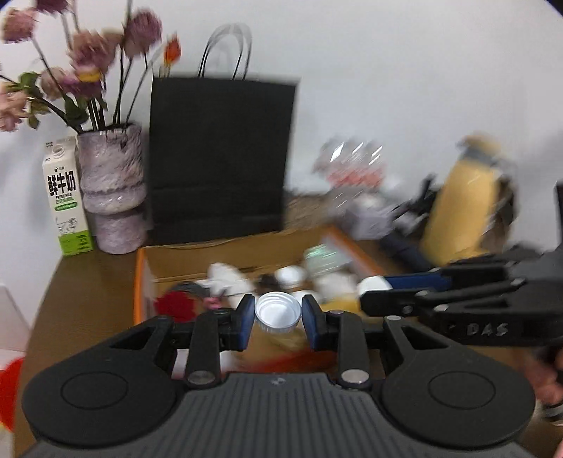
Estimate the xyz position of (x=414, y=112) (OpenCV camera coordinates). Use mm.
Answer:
(394, -359, 634)

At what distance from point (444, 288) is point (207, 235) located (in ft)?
1.40

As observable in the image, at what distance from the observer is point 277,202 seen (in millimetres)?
514

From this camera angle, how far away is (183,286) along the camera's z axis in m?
0.37

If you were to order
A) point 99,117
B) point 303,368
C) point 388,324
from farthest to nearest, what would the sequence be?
point 99,117
point 303,368
point 388,324

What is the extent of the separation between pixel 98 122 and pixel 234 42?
1.001 feet

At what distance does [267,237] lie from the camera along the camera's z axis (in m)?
0.44

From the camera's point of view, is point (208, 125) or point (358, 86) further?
point (358, 86)

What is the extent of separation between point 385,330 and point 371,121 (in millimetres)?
650

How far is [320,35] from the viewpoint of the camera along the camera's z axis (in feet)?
1.50

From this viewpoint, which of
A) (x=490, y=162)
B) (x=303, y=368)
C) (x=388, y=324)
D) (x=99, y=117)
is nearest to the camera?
(x=388, y=324)

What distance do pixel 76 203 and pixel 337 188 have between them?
0.57 m

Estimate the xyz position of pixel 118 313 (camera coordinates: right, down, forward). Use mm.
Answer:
(-240, 116, 327)

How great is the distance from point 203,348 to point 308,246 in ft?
1.37

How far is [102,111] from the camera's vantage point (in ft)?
1.01

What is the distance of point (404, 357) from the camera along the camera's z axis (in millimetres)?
65

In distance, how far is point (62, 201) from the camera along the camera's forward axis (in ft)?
1.20

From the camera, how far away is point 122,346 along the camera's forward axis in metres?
0.07

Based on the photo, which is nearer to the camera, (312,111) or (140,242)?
(140,242)

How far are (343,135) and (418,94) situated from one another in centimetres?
29.7

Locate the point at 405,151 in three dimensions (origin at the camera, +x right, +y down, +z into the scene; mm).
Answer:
(376, -251, 694)

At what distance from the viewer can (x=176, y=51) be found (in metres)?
0.25

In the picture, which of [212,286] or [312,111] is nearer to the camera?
[212,286]
